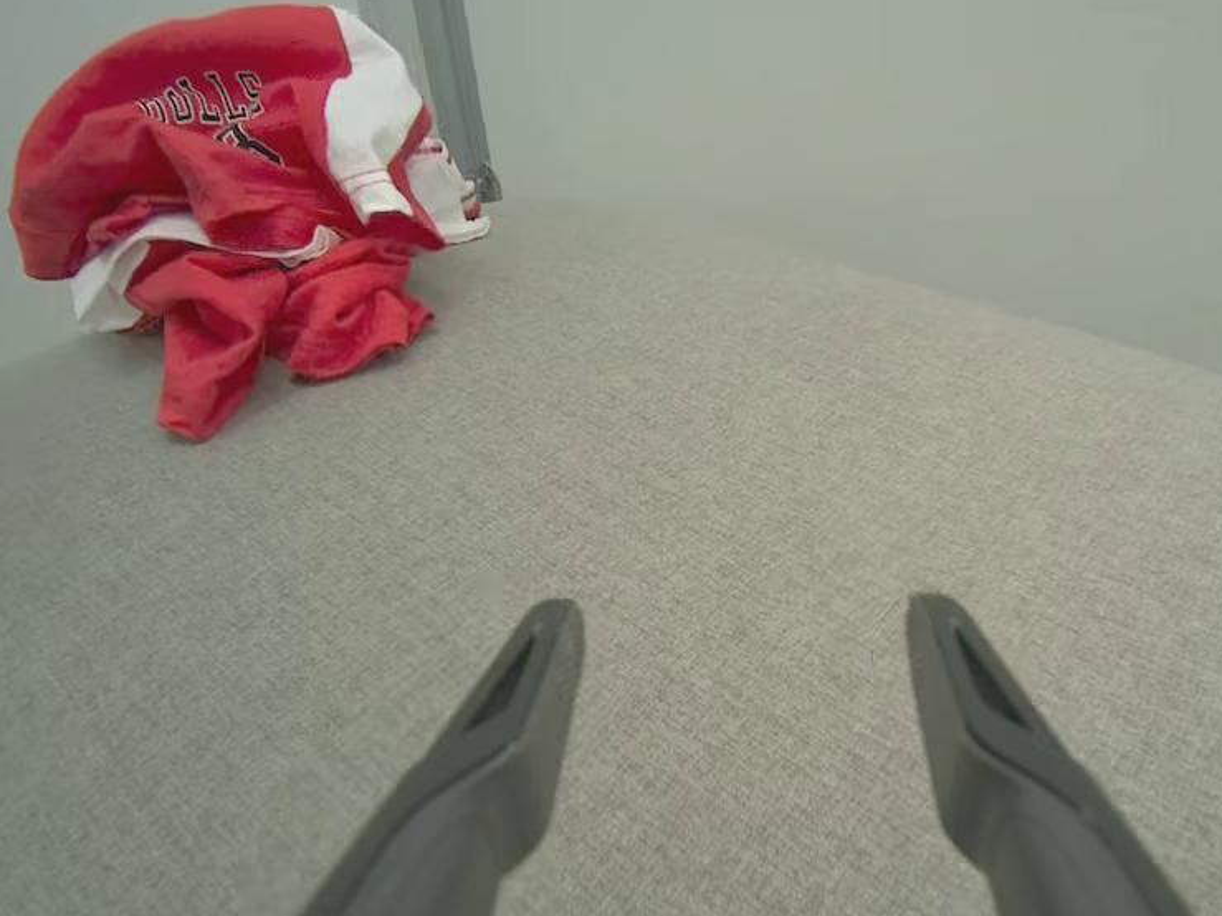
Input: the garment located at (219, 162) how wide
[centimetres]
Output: Around 16.7 centimetres.
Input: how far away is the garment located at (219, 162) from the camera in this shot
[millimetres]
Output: Around 309 millimetres.
